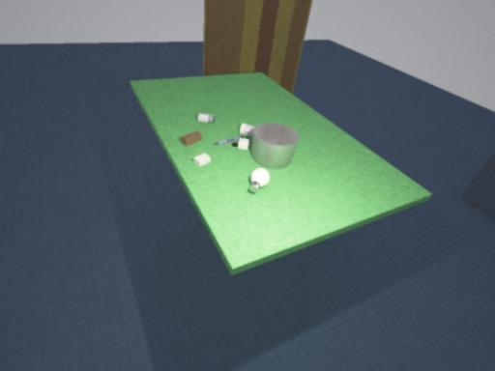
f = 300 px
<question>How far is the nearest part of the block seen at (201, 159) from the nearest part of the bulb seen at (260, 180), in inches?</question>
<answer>approx. 6.4 inches</answer>
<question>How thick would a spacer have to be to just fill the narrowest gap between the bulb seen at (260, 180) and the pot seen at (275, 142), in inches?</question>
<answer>approx. 2.6 inches</answer>
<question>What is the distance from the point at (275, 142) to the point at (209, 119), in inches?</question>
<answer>approx. 11.4 inches</answer>
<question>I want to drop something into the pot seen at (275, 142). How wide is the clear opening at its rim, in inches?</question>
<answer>approx. 6.0 inches</answer>
